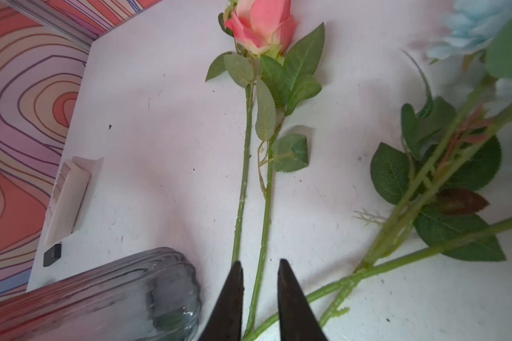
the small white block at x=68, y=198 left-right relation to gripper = left
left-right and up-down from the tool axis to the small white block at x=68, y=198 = left: 31.9cm and down: 14.6cm
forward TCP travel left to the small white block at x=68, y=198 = 23.4cm
